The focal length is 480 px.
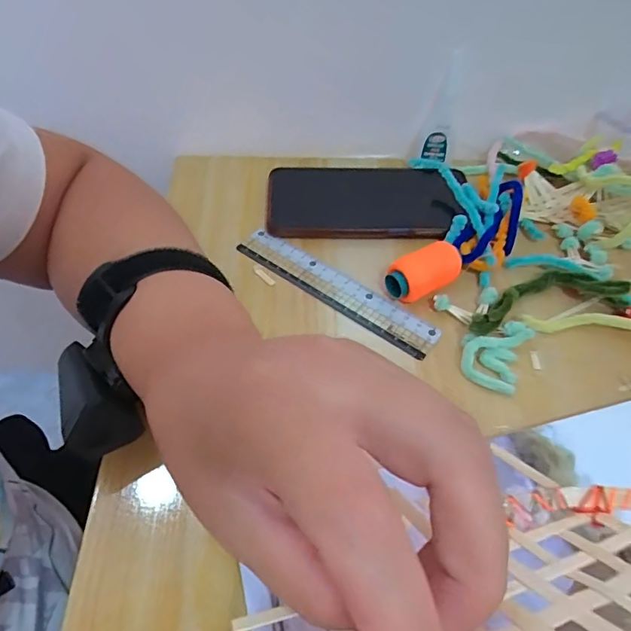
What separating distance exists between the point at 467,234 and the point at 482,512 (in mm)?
285

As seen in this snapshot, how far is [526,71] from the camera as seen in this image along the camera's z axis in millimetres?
326

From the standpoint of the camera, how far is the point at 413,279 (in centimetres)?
32.1

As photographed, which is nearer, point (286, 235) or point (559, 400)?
point (559, 400)

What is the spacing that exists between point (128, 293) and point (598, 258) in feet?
1.056

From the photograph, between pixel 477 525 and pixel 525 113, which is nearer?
pixel 477 525

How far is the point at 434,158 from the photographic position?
0.417m

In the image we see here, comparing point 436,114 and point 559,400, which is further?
point 436,114

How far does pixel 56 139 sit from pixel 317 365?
263 millimetres

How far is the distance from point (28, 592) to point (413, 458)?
0.255 meters

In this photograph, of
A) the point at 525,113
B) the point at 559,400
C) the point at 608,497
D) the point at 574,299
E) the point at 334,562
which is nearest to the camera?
the point at 334,562

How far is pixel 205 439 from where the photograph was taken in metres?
0.134

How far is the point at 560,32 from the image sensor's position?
0.270 metres

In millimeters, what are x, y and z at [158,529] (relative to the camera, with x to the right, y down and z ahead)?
(-77, 105, 233)

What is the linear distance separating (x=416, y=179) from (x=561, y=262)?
133 mm

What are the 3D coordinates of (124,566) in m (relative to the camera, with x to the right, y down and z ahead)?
(-0.090, 0.119, 0.226)

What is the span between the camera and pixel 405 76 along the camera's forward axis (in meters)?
0.376

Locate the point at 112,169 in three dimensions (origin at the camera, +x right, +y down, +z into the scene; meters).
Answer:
(-0.128, -0.092, 0.301)

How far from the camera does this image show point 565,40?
0.285 metres

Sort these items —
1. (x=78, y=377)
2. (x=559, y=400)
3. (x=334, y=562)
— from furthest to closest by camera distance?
1. (x=559, y=400)
2. (x=78, y=377)
3. (x=334, y=562)

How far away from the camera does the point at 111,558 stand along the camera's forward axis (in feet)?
0.749

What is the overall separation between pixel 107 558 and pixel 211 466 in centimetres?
13.9

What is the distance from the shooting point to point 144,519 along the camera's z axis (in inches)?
9.33
